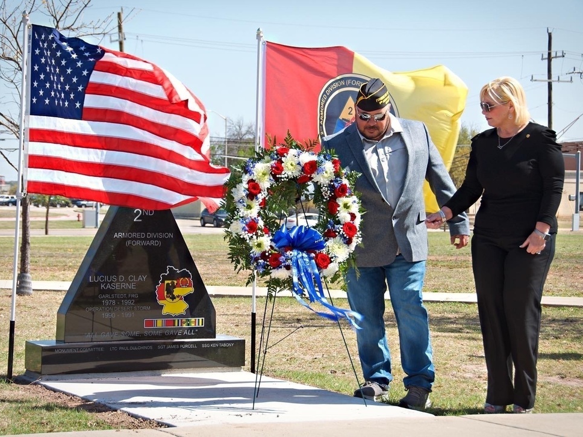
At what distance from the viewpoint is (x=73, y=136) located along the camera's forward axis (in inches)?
290

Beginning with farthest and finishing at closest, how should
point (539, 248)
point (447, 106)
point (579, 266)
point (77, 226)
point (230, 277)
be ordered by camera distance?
point (77, 226), point (579, 266), point (230, 277), point (447, 106), point (539, 248)

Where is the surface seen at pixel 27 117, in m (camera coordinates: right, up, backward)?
(-2.34, 0.90, -7.26)

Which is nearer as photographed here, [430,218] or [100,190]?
[430,218]

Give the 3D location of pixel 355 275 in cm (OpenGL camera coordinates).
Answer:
(51, -45, -644)

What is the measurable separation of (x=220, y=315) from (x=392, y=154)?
633cm

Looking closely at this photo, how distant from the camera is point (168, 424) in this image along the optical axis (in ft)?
17.2

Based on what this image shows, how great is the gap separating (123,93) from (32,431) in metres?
3.44

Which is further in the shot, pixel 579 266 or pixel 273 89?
pixel 579 266

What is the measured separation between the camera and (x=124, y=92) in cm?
757

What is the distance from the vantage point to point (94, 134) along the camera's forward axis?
748 cm

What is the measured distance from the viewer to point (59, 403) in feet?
19.9

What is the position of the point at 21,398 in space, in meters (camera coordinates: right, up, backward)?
(-2.07, -1.38, -6.27)

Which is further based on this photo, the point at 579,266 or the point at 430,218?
the point at 579,266

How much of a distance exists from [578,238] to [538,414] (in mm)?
36195

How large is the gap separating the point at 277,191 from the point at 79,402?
2170 mm

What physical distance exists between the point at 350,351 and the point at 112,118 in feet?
12.3

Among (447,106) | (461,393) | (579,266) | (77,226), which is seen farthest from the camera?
(77,226)

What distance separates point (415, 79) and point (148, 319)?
3572 mm

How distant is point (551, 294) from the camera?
51.3 ft

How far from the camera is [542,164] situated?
5.70 m

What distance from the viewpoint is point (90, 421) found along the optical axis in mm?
5431

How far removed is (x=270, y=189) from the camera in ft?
20.0
